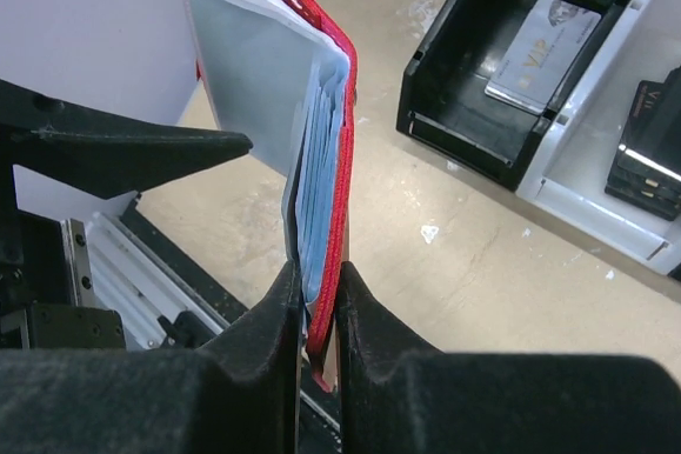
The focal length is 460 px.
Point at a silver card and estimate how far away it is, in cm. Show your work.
Location: (540, 52)
Opposite edges: (510, 104), (571, 5)
Size in pixels = √((571 − 510)² + (104 − 5)²) = 116 px
Real size ≈ 9.6 cm
Depth = focal length × real size ÷ size in pixels = 460 × 9.6 ÷ 116 = 38.1 cm
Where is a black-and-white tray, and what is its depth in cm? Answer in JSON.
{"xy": [581, 187], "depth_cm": 38.3}
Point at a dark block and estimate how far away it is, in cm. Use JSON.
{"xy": [652, 147], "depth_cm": 35.4}
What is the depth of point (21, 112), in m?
0.15
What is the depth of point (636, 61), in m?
0.37
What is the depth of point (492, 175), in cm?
38.5
